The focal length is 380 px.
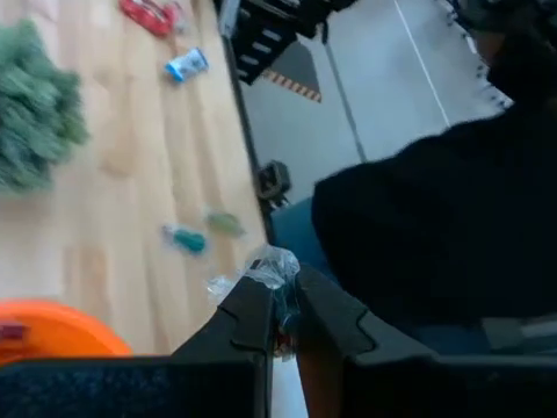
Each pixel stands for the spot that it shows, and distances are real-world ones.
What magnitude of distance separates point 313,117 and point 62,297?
216.5cm

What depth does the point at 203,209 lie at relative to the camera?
497 millimetres

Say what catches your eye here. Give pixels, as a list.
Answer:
- clear-wrapped candy (273, 269)

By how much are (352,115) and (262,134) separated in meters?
0.983

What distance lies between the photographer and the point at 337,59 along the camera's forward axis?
2.904 m

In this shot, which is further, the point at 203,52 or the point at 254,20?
the point at 254,20

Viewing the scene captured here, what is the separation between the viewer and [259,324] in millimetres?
68

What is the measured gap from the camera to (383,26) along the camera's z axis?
3.857m

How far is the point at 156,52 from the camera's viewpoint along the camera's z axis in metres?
0.555

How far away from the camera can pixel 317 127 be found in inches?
92.58

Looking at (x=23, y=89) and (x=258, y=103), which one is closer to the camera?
(x=23, y=89)

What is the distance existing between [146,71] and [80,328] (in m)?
0.410

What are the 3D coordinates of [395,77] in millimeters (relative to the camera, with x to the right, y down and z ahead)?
(1045, -1189, 3486)

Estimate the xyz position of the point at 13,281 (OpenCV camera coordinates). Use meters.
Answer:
(-0.243, 0.067, 0.323)

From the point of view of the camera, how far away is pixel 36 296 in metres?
0.330

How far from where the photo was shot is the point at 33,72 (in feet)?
0.895

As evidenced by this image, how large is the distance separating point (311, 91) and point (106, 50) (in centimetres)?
204.7

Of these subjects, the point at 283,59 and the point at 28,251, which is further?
the point at 283,59
